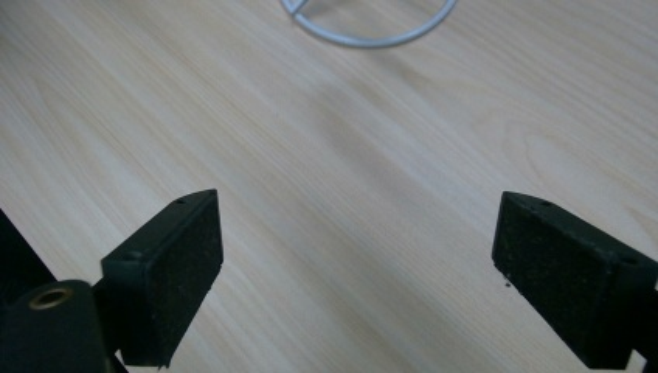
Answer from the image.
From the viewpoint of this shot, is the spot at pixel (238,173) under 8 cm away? No.
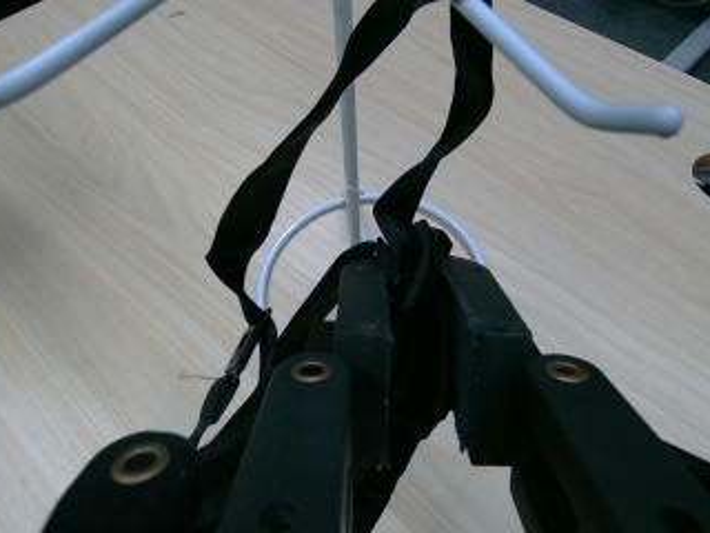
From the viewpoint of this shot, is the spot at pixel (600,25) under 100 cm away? No.
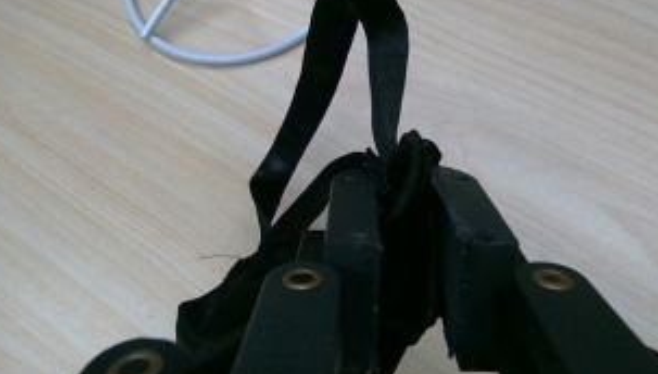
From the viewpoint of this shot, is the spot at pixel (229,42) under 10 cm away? No.
